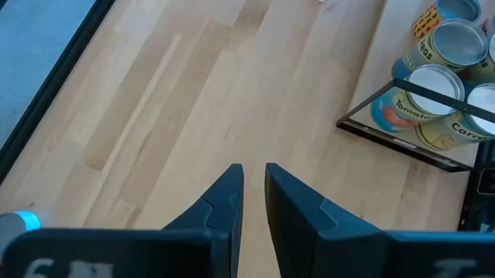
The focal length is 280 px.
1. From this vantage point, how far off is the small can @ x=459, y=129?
about 34.6 cm
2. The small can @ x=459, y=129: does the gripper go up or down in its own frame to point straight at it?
down
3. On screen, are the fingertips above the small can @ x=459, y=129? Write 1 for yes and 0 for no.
0
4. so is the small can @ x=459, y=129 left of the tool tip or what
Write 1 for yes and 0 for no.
0
